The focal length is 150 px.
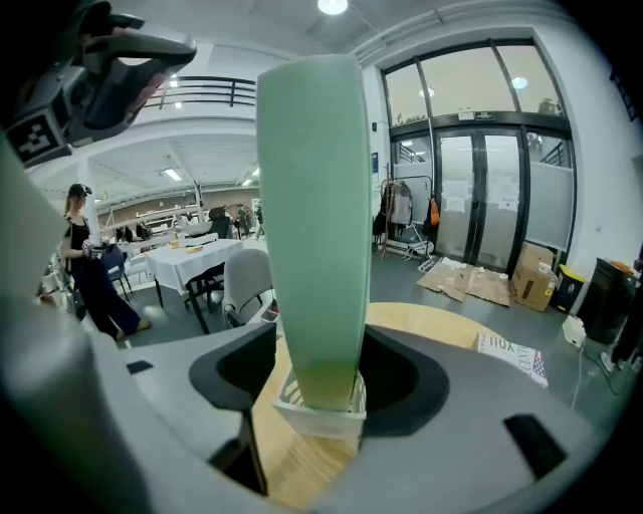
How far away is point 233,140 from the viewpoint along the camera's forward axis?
6.870ft

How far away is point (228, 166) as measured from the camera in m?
3.676

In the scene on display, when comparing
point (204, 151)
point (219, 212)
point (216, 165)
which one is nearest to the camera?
point (219, 212)

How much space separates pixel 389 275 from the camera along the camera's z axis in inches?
79.27

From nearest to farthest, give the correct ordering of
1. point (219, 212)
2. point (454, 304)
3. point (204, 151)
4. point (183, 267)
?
1. point (183, 267)
2. point (454, 304)
3. point (219, 212)
4. point (204, 151)

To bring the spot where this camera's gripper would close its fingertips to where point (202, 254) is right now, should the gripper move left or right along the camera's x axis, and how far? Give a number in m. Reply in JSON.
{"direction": "left", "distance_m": 0.809}

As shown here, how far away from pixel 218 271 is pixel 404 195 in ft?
10.064

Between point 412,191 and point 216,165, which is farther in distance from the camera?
point 216,165

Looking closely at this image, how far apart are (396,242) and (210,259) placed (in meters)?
3.085

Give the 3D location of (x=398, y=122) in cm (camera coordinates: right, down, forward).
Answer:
(161.2, -269.9, 235.1)

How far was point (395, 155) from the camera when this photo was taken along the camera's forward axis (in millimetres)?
2669

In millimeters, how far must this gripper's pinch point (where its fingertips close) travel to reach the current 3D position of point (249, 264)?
797

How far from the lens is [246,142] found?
231.0 cm

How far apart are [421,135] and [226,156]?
4.134m

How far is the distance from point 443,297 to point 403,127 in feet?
10.194

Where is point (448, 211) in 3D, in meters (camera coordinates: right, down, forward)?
(2.259, -0.736, 2.154)

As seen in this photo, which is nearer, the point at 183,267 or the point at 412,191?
the point at 183,267

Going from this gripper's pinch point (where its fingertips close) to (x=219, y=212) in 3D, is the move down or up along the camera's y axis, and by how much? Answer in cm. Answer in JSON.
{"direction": "up", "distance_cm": 54.6}

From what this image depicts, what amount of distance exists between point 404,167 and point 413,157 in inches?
10.62

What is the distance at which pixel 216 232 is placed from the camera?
1496 mm

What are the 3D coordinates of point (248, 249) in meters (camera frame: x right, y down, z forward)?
(-0.408, -0.020, 0.812)

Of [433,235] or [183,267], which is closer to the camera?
[183,267]

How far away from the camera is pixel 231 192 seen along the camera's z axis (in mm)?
5633

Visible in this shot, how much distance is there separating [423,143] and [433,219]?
1.541 meters

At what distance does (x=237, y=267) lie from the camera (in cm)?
73.5

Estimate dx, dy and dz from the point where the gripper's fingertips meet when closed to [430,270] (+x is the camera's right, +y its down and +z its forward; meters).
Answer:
(1.699, 0.219, 1.919)

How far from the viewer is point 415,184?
2.405 m
